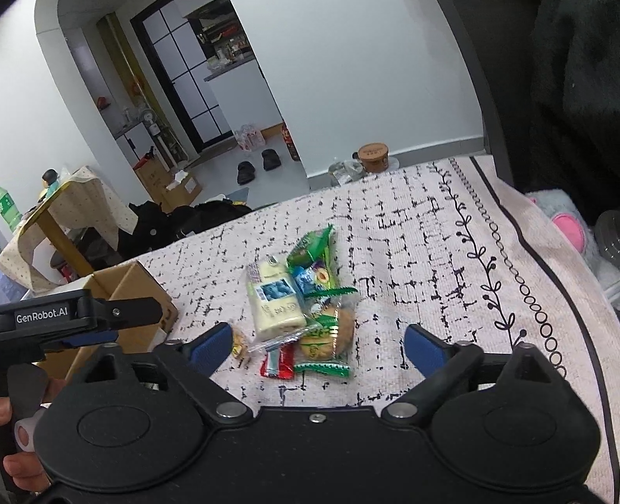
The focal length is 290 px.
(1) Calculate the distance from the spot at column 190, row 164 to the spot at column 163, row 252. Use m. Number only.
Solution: 2.785
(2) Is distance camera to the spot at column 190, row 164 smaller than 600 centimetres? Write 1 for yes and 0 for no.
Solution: 1
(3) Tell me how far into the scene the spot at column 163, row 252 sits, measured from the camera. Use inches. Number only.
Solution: 20.4
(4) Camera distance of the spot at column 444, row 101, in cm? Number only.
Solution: 108.8
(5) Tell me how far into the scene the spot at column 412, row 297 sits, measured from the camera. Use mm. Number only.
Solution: 247
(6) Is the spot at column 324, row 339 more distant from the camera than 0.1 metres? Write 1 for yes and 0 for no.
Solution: 1
